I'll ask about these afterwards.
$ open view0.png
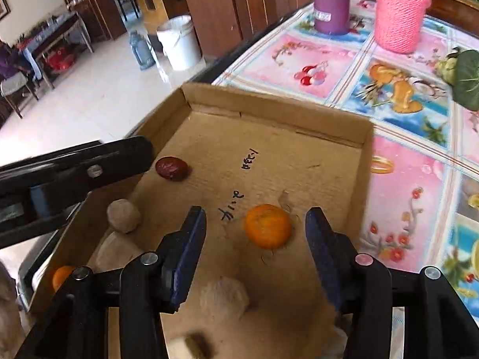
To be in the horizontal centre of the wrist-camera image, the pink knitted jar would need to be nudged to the left.
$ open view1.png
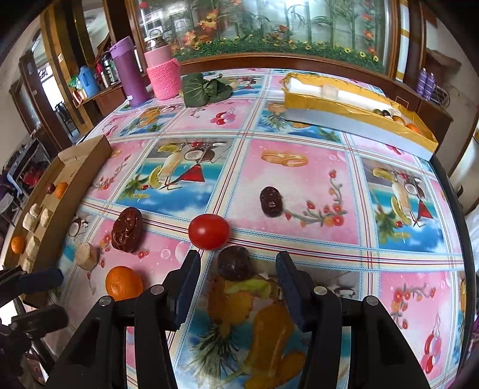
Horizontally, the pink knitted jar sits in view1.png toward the left.
